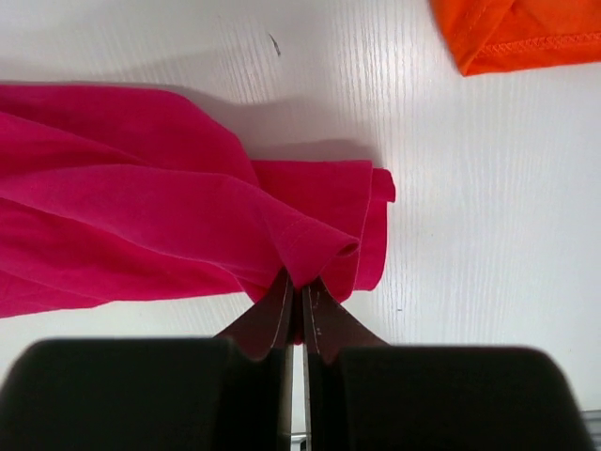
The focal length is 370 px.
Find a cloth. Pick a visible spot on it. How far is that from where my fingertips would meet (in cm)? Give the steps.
Where the fingertips would meet: pixel (298, 273), depth ≈ 14.9 cm
Cloth: pixel (134, 199), depth ≈ 19.6 cm
Ahead = object depth − fingertip depth = 19.6 − 14.9 = 4.7 cm
Right of the fingertips ≈ -8.8 cm
Down from the fingertips ≈ -3.4 cm
Distance = √(ahead² + right² + down²) = √(4.7² + (-8.8)² + (-3.4)²) = 10.5 cm
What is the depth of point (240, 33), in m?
0.220
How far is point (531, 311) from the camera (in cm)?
33.5
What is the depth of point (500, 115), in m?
0.245
